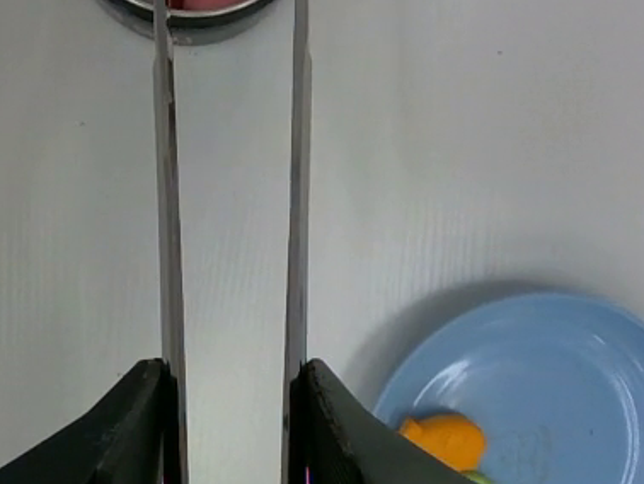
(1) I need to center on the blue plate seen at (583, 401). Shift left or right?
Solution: right
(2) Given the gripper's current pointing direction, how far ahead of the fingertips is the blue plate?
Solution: 117 millimeters
